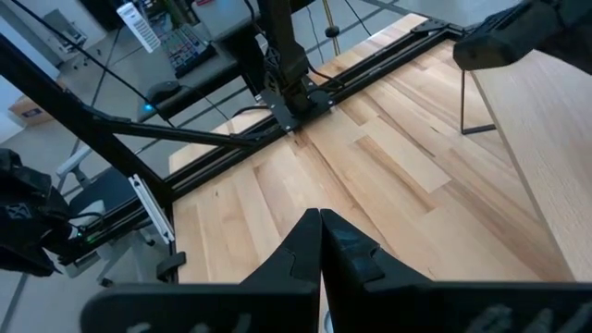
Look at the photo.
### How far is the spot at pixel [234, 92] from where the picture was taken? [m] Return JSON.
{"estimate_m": 2.53}

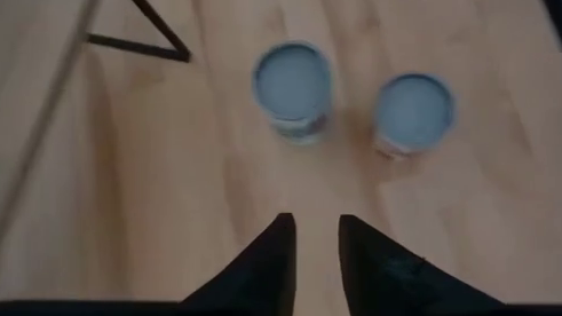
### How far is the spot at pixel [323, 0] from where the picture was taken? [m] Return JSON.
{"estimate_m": 0.39}

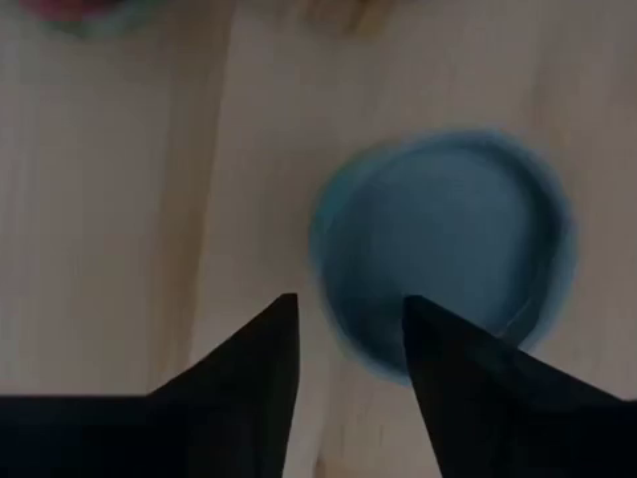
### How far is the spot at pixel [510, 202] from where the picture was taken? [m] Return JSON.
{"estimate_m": 0.11}

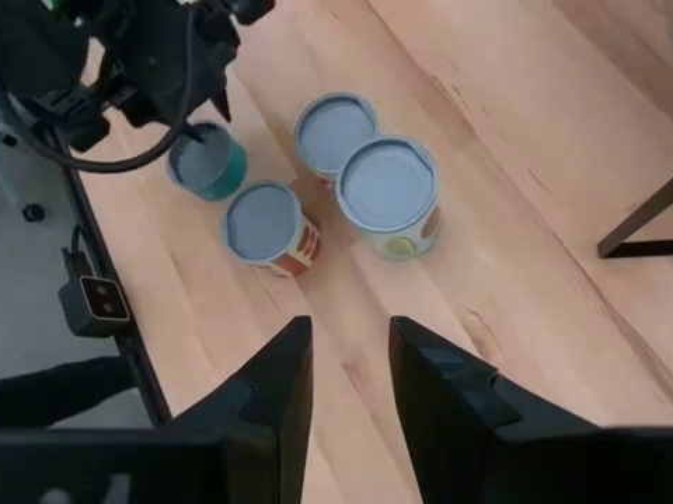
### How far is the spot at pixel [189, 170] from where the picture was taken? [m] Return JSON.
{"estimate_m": 0.39}

